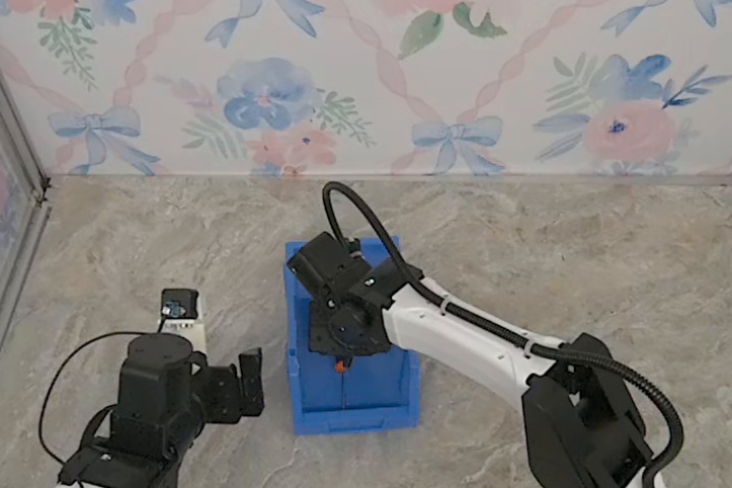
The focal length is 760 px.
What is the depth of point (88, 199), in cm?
120.9
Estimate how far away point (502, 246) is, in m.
1.145
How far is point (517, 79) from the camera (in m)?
1.114
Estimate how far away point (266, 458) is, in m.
0.933
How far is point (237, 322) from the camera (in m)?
1.056
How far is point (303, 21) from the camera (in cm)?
104.5
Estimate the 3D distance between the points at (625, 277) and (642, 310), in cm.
5.7
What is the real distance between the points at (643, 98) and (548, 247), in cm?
26.7
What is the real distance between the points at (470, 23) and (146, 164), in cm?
56.8
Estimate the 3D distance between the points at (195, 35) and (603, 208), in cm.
67.1
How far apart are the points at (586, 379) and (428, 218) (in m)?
0.547
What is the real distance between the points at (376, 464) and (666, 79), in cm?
70.1
